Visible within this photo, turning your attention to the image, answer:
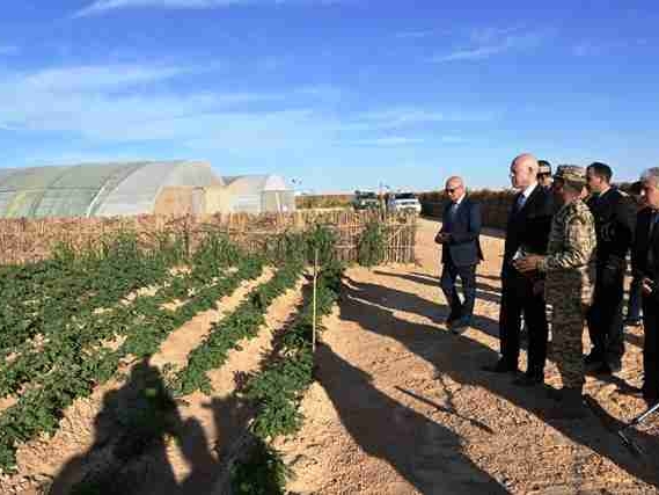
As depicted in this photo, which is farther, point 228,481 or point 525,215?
point 525,215

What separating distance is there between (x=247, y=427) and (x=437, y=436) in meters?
1.63

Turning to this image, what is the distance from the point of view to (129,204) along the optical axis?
20083 mm

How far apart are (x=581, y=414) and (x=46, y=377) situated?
493 centimetres

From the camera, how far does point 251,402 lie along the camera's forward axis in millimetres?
5336

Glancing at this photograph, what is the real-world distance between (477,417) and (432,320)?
312 cm

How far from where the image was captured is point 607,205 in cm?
491

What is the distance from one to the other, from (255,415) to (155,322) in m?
2.88

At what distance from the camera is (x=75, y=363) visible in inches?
240

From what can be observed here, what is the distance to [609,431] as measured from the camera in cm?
380

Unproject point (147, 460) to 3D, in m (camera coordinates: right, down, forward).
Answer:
(-1.47, 1.72, 4.54)

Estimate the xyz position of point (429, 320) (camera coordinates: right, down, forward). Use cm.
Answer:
(131, 96, 732)

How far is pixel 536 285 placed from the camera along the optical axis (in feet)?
14.0

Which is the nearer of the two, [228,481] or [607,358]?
[228,481]

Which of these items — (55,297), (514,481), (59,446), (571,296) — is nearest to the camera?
(514,481)

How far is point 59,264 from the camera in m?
12.0

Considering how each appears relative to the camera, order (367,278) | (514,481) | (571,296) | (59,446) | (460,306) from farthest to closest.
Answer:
(367,278)
(460,306)
(59,446)
(571,296)
(514,481)

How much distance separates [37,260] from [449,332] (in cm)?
1191

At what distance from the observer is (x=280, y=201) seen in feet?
89.0

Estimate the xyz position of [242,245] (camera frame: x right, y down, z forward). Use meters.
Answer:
(-2.12, -0.06, 13.73)

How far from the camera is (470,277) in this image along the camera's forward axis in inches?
239

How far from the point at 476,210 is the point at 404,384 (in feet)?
6.89

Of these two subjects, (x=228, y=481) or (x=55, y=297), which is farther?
(x=55, y=297)
